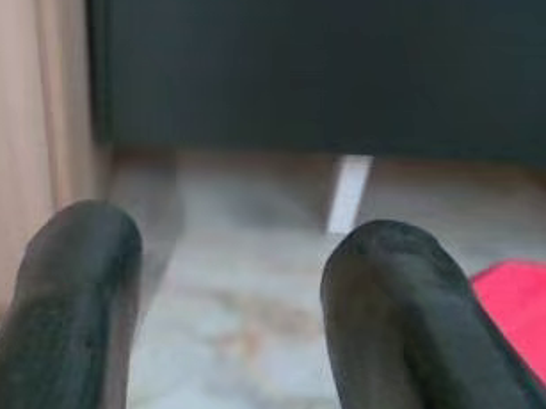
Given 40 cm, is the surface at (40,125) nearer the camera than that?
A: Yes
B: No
B
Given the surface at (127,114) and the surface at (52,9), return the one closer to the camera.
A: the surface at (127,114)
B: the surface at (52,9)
B
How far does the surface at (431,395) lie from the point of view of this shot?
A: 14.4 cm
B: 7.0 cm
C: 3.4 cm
B
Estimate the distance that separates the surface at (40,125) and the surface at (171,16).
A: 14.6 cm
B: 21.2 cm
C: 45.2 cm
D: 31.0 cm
B
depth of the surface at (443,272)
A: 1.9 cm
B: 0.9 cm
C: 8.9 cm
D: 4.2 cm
C
